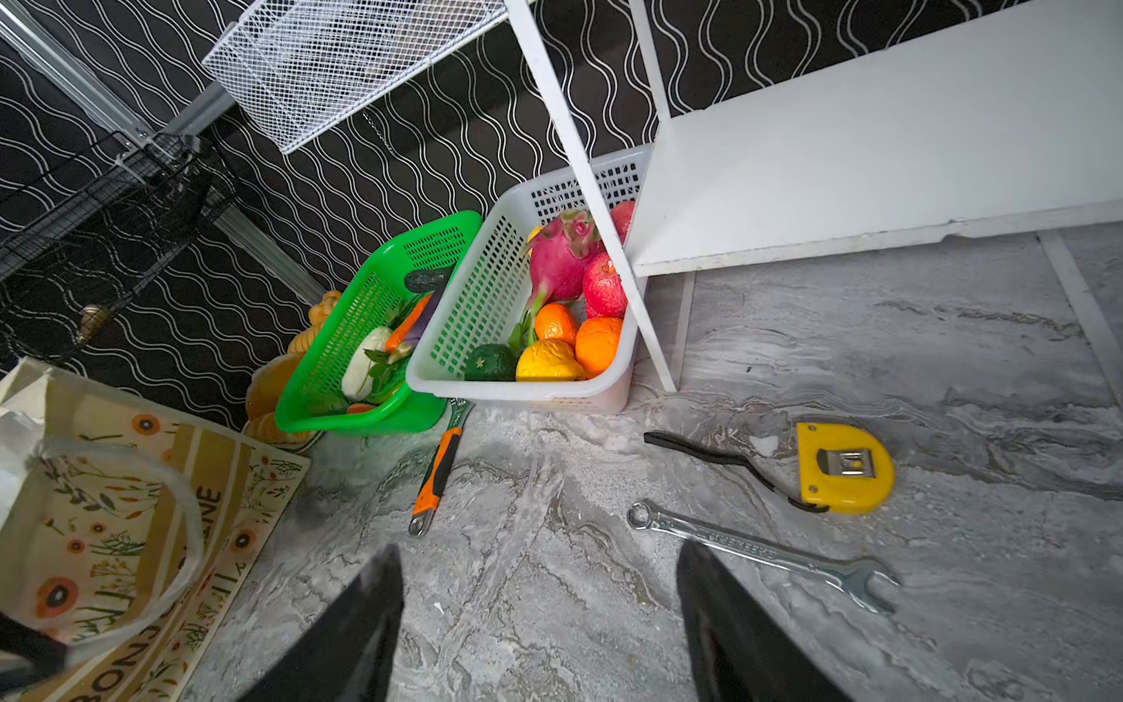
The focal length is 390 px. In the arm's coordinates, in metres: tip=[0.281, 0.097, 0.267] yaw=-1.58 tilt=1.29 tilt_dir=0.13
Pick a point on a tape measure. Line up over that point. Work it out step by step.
Tape measure: pixel (845, 468)
Where the gripper would land: (708, 688)
Gap right in the image ≈ 0.129 m
Gap up in the image ≈ 0.102 m
Image right, in the arm's axes = (cos(yaw), sin(yaw)) = (cos(-1.58), sin(-1.58)) = (-0.009, -1.000)
Image up, in the arm's axes = (-sin(yaw), cos(yaw)) = (1.000, -0.009)
Move = gap right · image right + gap up · image up = 0.129 · (-0.009, -1.000) + 0.102 · (1.000, -0.009) = (0.101, -0.130) m
New position = tip + move = (0.281, 0.097) + (0.101, -0.130) = (0.382, -0.033) m
Distance to move = √(0.101² + (-0.130)²) = 0.165 m
Lined up before the move (within 0.02 m)? 0.165 ≥ 0.02, so no
